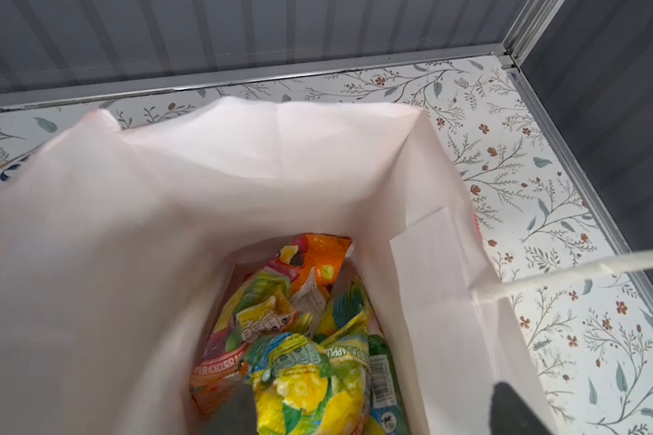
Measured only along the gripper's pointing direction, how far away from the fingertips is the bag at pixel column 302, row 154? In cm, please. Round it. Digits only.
10

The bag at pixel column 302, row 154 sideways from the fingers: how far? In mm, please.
33 left

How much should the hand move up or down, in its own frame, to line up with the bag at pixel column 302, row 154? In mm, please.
27 up

